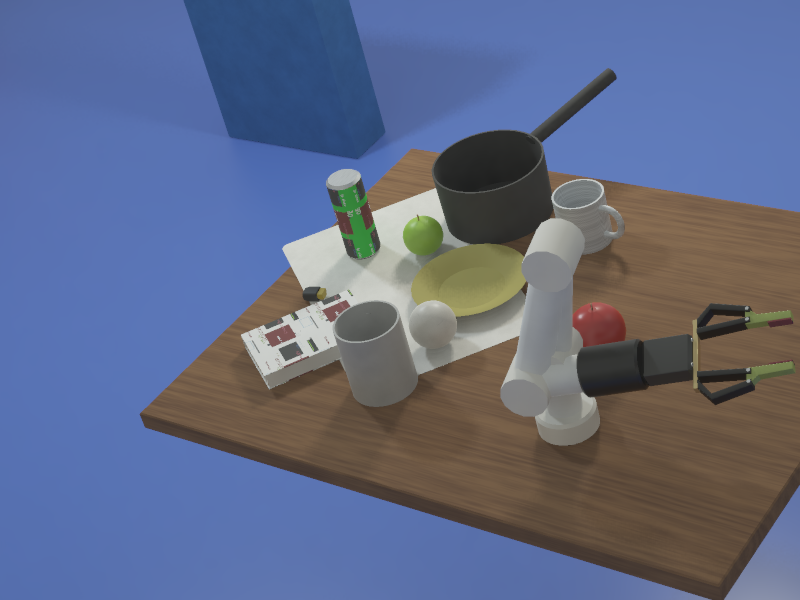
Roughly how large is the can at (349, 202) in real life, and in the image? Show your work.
True size ≈ 13.9 cm
Endpoints: (340, 170), (366, 257)
Apparent size = sqrt((366 - 340)^2 + (257 - 170)^2) = 91 px
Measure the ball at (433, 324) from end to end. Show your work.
True size ≈ 6.4 cm
Endpoints: (433, 301), (433, 348)
Apparent size = 348 - 301 = 47 px
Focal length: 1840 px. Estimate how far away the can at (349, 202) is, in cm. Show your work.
Distance = focal length * true size / apparent size = 1840 * 13.9 / 91 = 281.1 cm
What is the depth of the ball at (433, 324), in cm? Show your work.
Distance = focal length * true size / apparent size = 1840 * 6.4 / 47 = 250.6 cm
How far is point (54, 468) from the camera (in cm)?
360.9
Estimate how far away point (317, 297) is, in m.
2.704
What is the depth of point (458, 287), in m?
2.647
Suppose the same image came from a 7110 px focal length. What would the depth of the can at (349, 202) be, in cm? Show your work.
Distance = focal length * true size / apparent size = 7110 * 13.9 / 91 = 1086.0 cm
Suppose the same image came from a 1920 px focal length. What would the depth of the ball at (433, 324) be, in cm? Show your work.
Distance = focal length * true size / apparent size = 1920 * 6.4 / 47 = 261.4 cm
